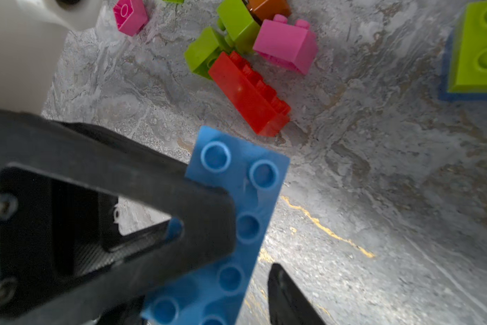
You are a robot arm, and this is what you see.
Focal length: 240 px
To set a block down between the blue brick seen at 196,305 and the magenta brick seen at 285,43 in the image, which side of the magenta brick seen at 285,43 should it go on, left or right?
Left
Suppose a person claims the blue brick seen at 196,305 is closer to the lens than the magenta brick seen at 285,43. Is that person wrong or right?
Right
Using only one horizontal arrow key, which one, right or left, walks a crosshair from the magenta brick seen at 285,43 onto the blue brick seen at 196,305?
Left
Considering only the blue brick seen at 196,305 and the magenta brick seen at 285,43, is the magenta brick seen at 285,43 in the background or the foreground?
The background
